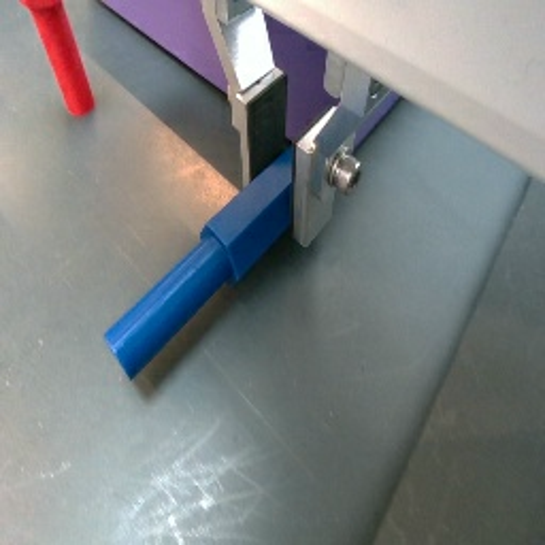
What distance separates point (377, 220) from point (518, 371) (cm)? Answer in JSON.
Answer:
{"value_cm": 7.7}
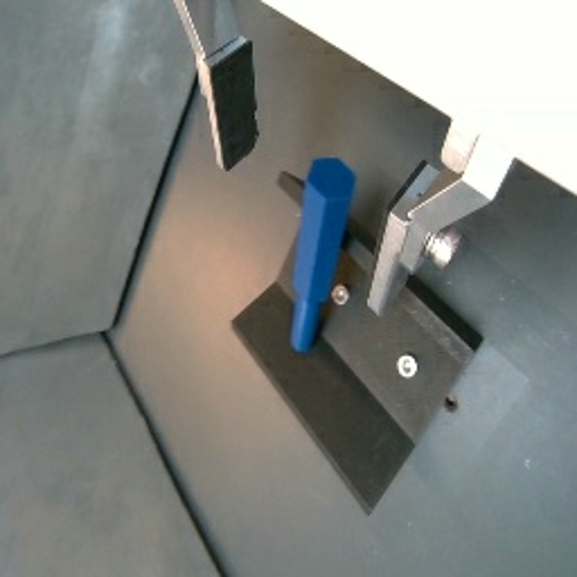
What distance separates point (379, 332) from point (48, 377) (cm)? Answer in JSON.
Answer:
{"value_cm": 34.1}
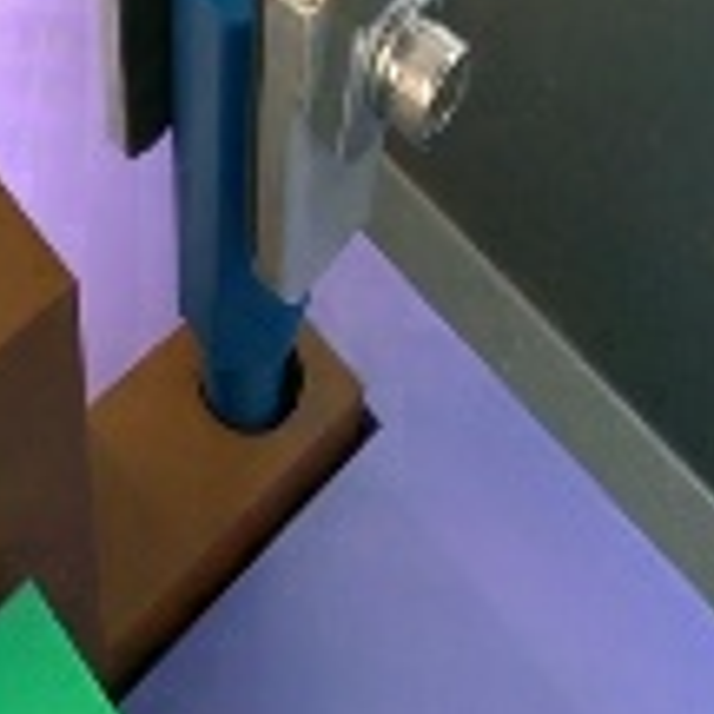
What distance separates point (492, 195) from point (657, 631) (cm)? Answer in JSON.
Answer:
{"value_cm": 12.1}
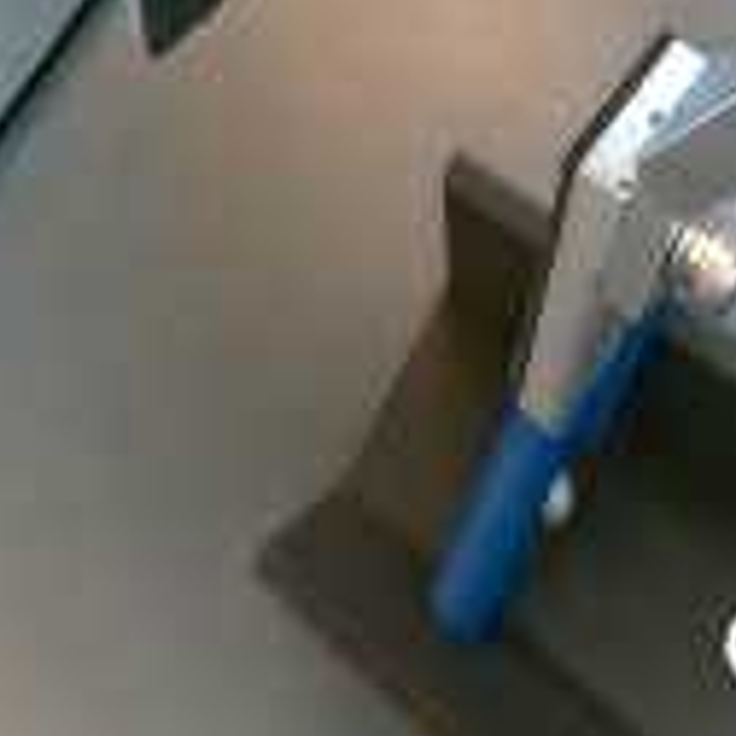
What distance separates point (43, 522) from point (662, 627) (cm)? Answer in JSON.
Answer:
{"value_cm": 16.6}
